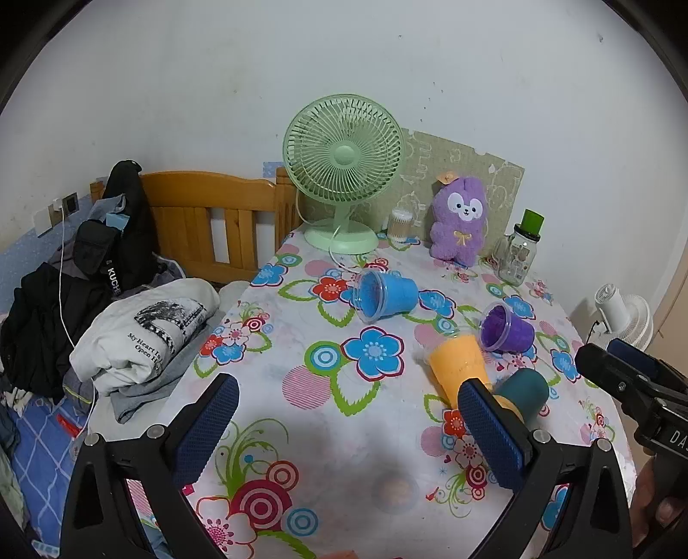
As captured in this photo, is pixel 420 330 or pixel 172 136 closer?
pixel 420 330

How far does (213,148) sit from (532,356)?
35.70 inches

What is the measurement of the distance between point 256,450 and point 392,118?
20.24 inches

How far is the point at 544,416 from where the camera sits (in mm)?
268

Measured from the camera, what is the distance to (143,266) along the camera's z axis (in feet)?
2.170

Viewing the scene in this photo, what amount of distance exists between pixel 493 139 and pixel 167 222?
39.39 inches

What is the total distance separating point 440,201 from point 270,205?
0.431 metres

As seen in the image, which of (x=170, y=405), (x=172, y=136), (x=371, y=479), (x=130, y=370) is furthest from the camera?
(x=172, y=136)

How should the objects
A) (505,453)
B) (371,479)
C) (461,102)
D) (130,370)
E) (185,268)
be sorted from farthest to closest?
(185,268)
(461,102)
(130,370)
(371,479)
(505,453)

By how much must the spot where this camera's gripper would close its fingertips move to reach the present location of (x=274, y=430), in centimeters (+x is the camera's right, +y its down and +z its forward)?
(-7.2, 9.7, 10.7)

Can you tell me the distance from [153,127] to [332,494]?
1.017m

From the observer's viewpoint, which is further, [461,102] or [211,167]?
[211,167]

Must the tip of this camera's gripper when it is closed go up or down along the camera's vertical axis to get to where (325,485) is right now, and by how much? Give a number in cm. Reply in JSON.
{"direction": "down", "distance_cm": 13.4}

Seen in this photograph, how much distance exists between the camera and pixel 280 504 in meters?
0.176

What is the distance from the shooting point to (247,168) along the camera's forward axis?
0.627m

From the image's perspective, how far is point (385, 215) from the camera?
668 mm

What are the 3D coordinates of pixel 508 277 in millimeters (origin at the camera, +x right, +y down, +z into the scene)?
(394, -56, 559)

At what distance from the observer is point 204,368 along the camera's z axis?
0.917ft

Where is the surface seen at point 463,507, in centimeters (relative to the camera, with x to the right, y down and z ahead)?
(11.4, 20.3, 18.1)

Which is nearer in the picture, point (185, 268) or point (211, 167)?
point (211, 167)

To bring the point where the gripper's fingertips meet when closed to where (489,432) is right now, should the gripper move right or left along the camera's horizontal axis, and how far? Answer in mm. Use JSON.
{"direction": "right", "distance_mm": 52}

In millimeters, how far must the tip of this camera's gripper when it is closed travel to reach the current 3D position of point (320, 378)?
182

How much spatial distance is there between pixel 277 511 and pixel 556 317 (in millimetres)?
647

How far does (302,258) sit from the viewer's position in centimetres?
52.1

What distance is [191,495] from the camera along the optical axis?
0.159 metres

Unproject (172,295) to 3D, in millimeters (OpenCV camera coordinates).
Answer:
(-407, -10, 522)

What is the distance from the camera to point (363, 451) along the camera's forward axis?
23.2cm
